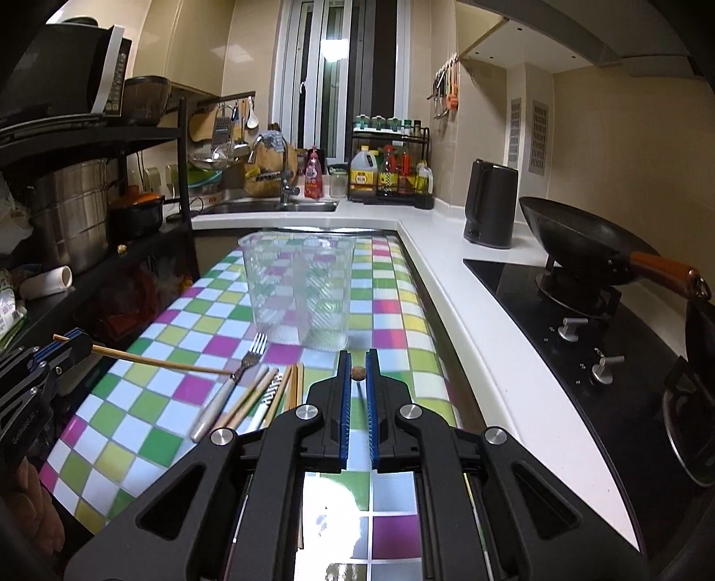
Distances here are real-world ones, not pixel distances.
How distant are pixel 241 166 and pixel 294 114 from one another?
45.6cm

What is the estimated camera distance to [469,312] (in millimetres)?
395

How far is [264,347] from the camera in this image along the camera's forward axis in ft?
1.284

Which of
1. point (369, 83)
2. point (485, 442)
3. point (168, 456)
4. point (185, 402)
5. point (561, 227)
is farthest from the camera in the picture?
point (369, 83)

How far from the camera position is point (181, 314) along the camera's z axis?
17.14 inches

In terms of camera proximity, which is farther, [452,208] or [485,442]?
[452,208]

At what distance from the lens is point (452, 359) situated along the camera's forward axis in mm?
408

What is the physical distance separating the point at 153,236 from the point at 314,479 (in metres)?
0.936

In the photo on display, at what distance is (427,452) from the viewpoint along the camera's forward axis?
6.2cm

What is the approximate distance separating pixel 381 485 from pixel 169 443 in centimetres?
23.3

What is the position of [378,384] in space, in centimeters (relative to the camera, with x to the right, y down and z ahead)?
(0.8, 3.3, 9.5)

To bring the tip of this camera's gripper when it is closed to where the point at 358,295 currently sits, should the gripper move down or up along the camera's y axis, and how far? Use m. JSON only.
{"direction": "up", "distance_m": 0.033}

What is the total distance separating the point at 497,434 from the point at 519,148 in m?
1.100

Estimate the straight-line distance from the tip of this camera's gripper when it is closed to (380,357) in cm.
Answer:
25.7

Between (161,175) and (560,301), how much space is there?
1.676 m

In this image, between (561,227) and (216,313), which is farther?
(216,313)

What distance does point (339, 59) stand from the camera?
1168 mm

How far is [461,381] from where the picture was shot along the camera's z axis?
0.364m

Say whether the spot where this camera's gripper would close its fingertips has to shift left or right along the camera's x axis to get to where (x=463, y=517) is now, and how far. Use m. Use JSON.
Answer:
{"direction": "right", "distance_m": 0.022}

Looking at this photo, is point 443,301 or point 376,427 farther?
point 443,301

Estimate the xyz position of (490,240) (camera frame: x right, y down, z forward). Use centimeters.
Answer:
(38.8, -15.3, 72.2)

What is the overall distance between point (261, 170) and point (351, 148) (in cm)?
48.4

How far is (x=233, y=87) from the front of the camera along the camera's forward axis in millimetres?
1134

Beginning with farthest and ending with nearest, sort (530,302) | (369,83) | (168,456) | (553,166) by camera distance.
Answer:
(369,83) → (553,166) → (530,302) → (168,456)

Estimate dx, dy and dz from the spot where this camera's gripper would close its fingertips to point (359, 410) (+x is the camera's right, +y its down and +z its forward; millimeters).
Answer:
(1, 98, 167)

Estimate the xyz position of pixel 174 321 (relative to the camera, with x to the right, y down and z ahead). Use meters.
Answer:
(-0.330, 0.051, 0.414)

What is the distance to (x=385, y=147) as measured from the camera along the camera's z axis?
4.145 feet
